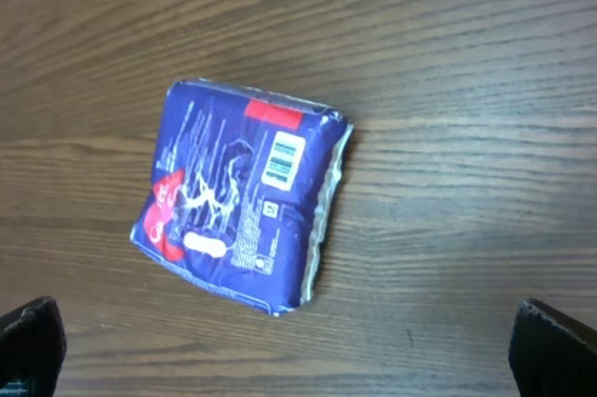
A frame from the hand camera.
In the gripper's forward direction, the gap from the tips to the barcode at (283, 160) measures 7 inches.
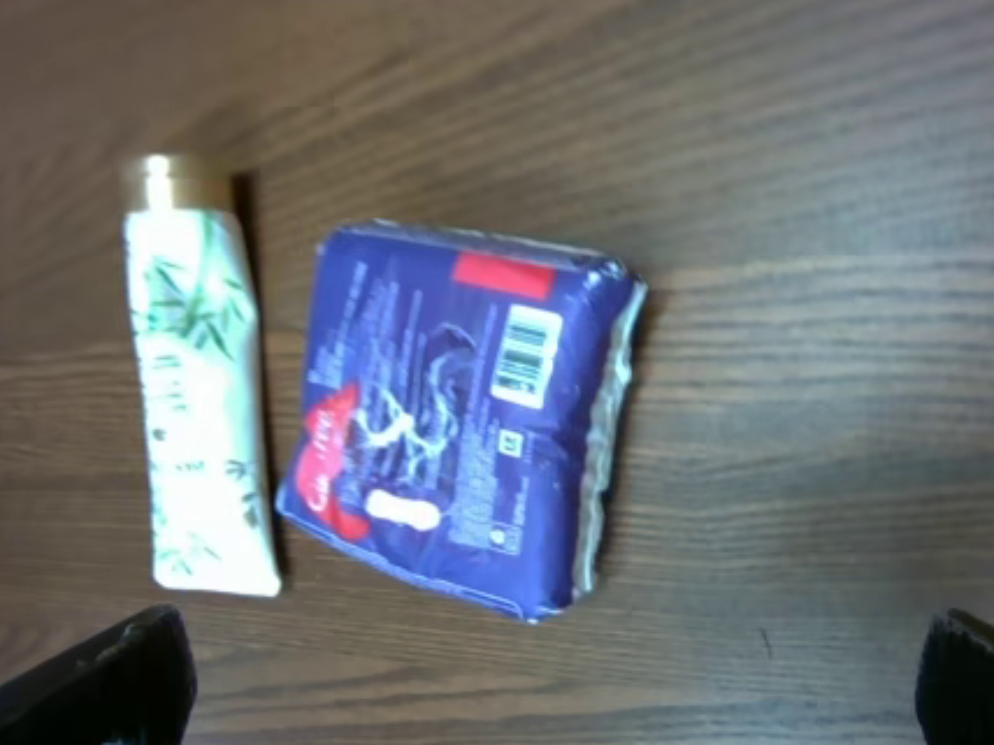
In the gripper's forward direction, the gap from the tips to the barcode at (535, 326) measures 7 inches.
